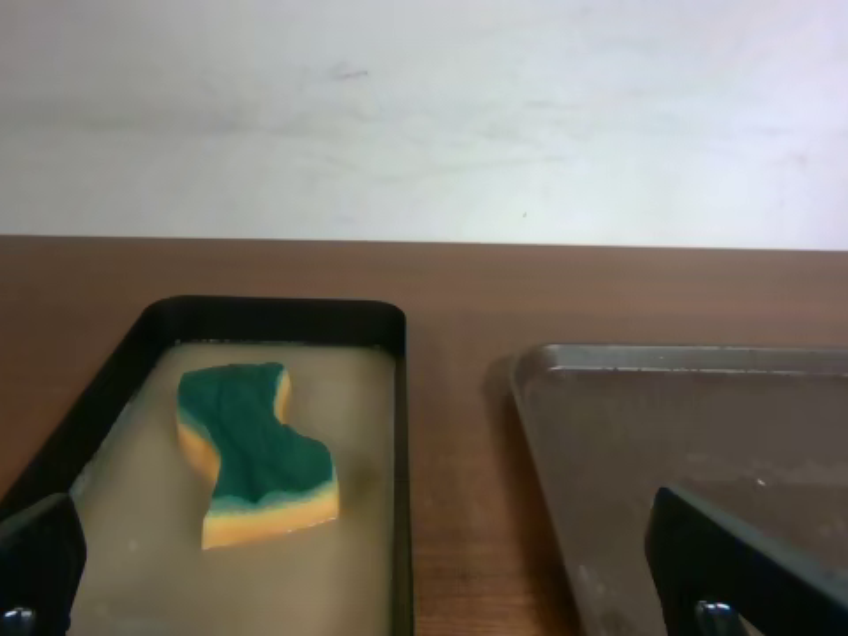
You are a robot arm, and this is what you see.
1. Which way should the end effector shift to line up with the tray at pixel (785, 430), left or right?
right
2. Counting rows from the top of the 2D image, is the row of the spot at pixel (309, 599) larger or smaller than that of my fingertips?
larger
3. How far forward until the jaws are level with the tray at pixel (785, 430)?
approximately 0.222 metres
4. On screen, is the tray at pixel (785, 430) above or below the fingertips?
above
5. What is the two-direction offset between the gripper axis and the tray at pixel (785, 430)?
0.263 metres to the right / 0.148 metres down
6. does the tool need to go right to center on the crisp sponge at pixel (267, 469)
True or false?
false
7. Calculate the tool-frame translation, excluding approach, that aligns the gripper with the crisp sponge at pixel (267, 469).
0.051 metres to the left / 0.124 metres down
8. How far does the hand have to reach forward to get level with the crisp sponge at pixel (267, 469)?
approximately 0.157 metres
